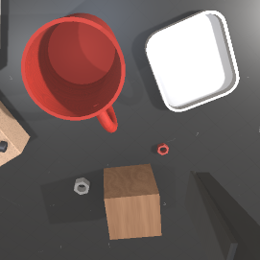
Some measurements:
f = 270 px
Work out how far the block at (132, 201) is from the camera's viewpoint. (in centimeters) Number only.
31.5

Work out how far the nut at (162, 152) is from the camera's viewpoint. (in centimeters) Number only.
35.9

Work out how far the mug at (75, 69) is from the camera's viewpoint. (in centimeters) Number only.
30.1

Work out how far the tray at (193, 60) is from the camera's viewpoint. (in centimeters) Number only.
31.3

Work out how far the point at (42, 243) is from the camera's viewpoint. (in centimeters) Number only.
41.3

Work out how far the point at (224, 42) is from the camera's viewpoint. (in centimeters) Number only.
30.7

